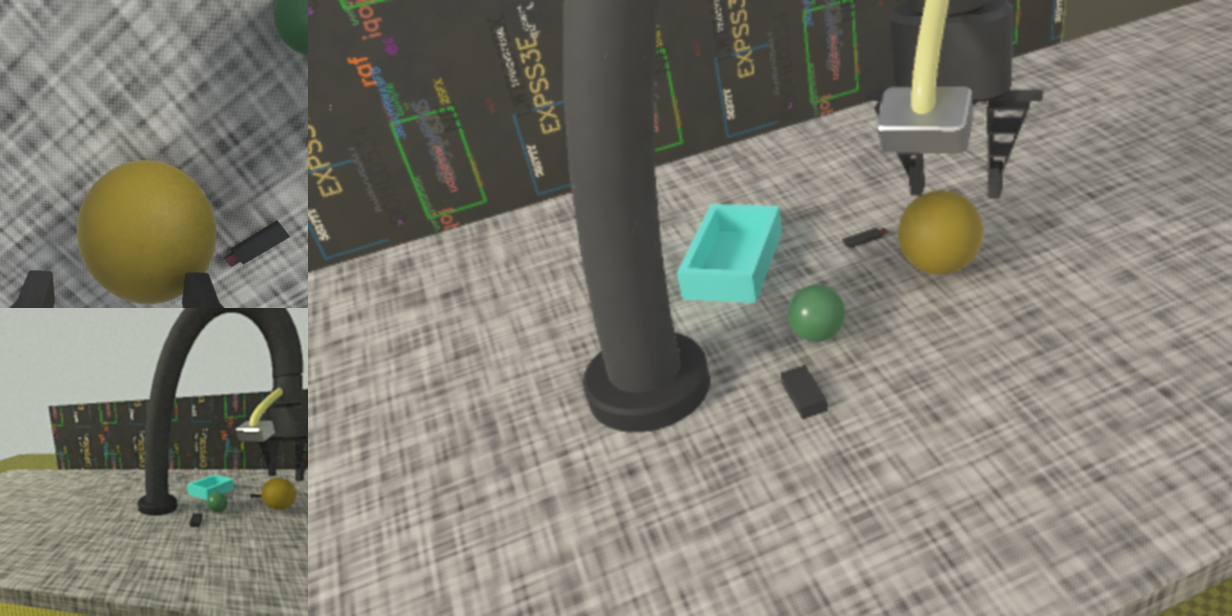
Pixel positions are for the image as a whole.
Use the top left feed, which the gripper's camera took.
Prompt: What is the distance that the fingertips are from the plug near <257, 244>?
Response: About 0.104 m.

